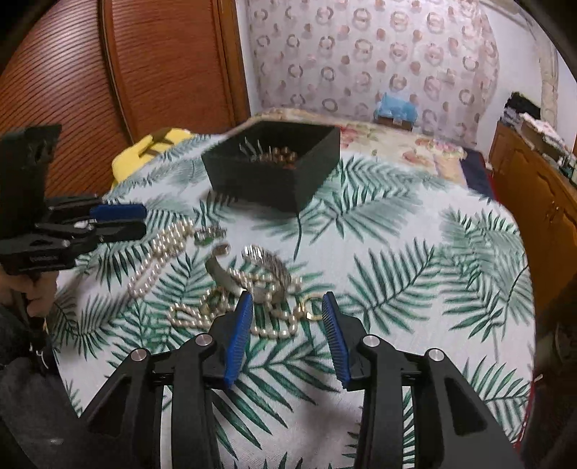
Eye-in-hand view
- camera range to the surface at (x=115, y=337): 14.7 cm
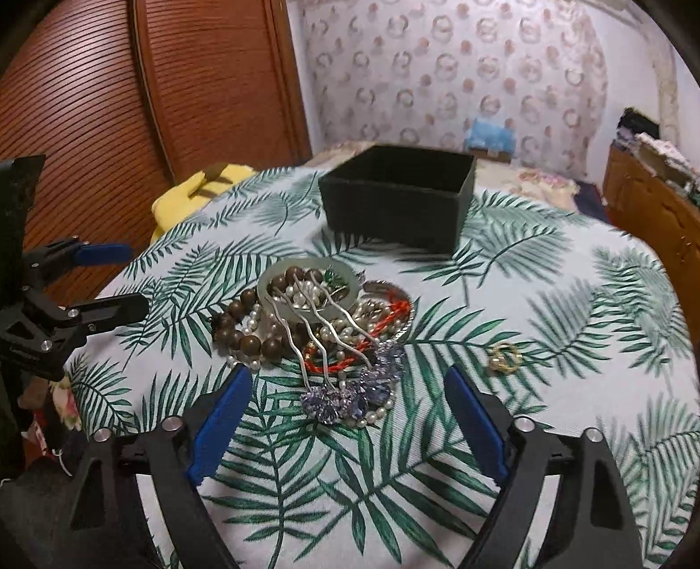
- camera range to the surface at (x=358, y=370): 14.2 cm
